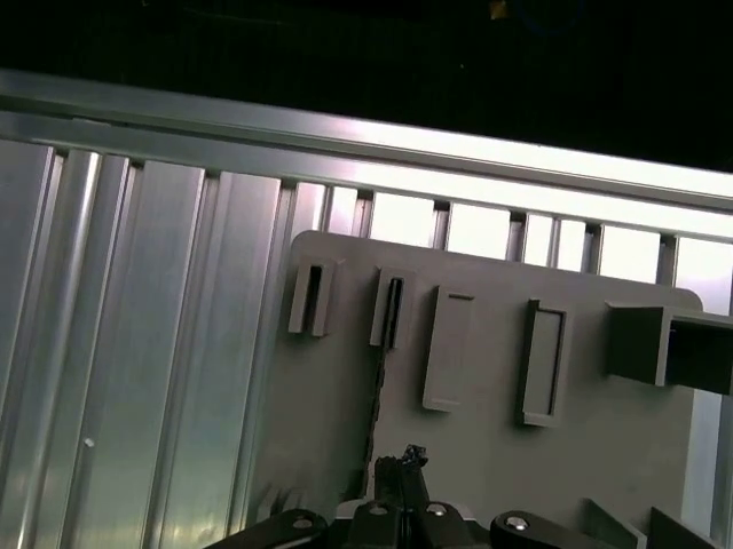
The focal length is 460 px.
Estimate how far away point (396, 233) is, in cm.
23.2
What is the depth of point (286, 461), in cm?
22.0
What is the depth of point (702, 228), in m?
0.24
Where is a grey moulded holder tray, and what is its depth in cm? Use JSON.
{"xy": [515, 363], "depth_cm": 22.3}
